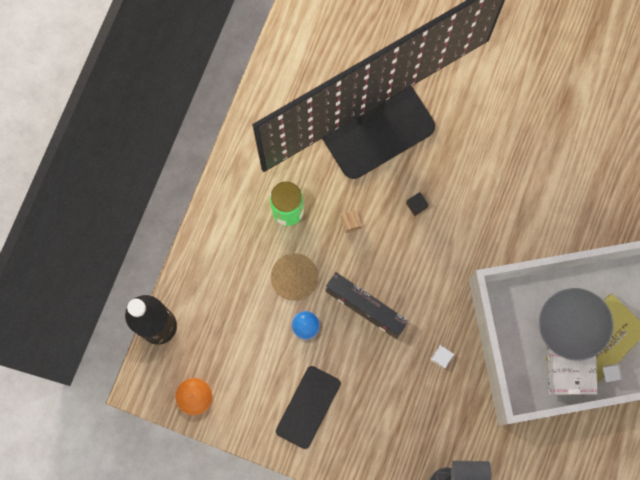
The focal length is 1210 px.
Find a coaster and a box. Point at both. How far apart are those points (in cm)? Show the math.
Coaster: pixel (294, 276), depth ≈ 245.9 cm
Box: pixel (366, 305), depth ≈ 237.1 cm
Difference across the image ≈ 15.3 cm
Depth difference = 245.9 - 237.1 = 8.8 cm
Straight-line distance = √(difference across the image² + depth difference²) = √(15.3² + 8.8²) = 17.7 cm
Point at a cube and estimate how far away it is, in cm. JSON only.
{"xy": [442, 357], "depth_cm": 240.0}
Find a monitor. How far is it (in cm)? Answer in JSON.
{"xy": [370, 92], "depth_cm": 226.0}
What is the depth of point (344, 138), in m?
2.505
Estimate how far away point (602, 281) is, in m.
2.458
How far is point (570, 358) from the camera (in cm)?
233.7
